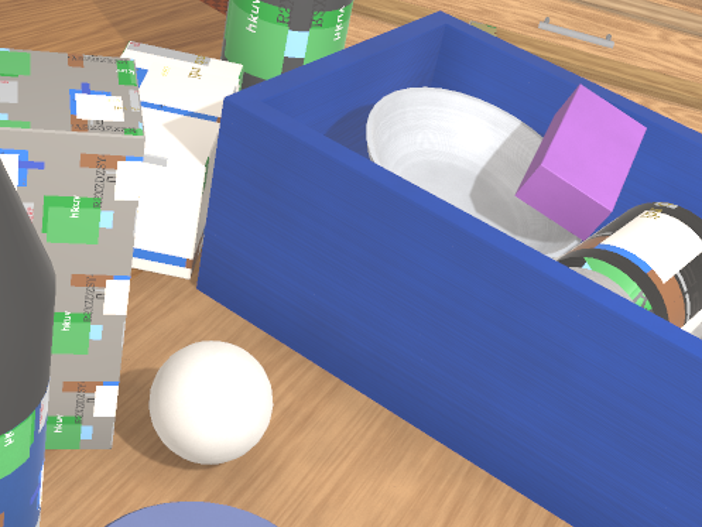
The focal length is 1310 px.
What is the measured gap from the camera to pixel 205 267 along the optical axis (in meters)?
0.717

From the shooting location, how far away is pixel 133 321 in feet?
2.277

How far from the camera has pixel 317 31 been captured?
2.598 ft

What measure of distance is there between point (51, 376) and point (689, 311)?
1.023ft

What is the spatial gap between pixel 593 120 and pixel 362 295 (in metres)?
0.158

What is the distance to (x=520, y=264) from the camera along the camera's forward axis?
58.8cm

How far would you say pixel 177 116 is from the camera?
2.395 feet

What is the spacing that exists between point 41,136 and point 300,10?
0.988 ft

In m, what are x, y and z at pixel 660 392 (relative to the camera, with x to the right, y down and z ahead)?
(0.135, 0.056, 0.567)

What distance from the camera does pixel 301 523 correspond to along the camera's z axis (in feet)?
1.955

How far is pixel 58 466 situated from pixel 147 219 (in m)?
0.165

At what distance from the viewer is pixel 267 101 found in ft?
2.201

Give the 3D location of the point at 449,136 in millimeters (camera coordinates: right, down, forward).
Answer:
(56, -72, 741)

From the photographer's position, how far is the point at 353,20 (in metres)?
2.056
